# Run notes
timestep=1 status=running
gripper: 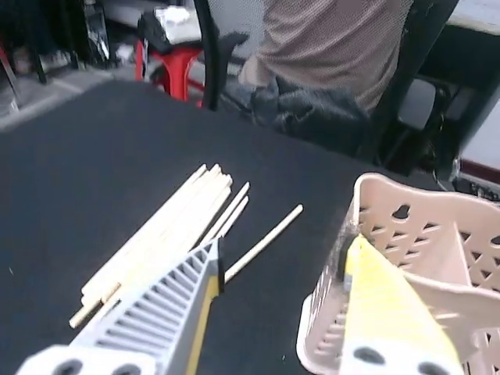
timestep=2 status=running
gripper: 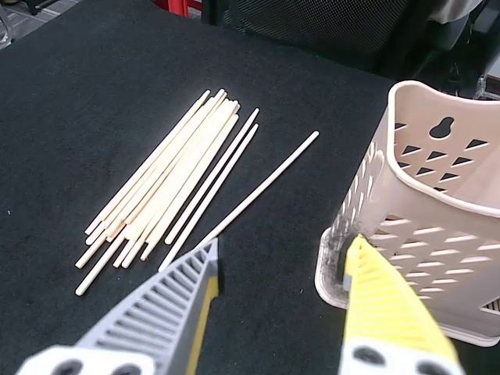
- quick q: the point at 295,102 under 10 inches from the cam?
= no
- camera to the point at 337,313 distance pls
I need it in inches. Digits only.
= 10.8
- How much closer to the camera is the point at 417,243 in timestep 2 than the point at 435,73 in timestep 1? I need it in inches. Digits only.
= 52.6
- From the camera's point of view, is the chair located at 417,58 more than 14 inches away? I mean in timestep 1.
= yes
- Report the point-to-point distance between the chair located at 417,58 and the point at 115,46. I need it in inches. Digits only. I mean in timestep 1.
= 63.9
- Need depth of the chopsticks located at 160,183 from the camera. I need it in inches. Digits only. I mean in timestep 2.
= 13.0
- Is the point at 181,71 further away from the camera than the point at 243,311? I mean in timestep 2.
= yes
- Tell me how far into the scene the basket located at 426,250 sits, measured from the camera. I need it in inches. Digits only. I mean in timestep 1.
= 10.0
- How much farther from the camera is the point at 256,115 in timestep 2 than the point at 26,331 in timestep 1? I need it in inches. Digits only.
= 4.2
